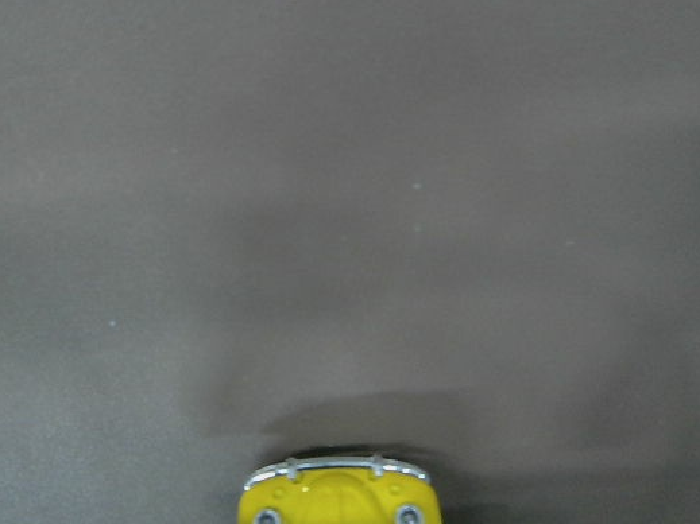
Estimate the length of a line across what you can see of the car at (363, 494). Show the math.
Actual span ≈ 4.4 cm
Opposite edges: (243, 494), (436, 494)
Apparent span = 436 − 243 = 193 px
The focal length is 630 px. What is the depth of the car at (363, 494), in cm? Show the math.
Depth = focal length × actual span / apparent span = 630 × 4.4 / 193 = 14.4 cm
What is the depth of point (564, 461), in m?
0.15
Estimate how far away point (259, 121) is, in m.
0.12
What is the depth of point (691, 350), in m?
0.14
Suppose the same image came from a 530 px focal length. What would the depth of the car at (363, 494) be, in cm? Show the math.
Depth = focal length × actual span / apparent span = 530 × 4.4 / 193 = 12.1 cm
